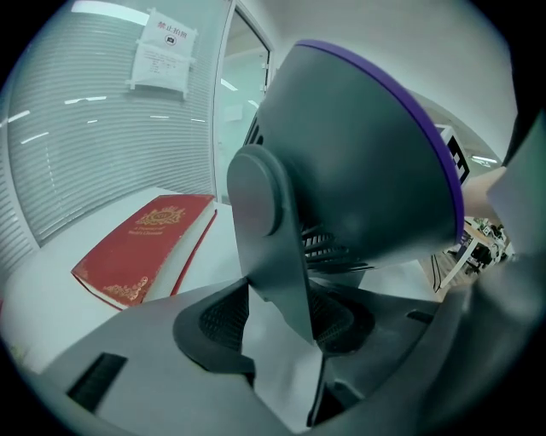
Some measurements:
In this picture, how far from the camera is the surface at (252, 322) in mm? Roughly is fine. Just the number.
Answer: 118
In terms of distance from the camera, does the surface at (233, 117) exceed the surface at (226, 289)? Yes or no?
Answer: yes
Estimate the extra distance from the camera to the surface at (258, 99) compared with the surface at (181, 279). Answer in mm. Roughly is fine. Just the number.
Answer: 1142
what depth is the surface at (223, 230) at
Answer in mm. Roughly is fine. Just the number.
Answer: 264
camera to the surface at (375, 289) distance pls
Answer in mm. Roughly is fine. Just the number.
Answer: 154
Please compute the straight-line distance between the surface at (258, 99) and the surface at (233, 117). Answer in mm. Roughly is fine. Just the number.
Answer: 409
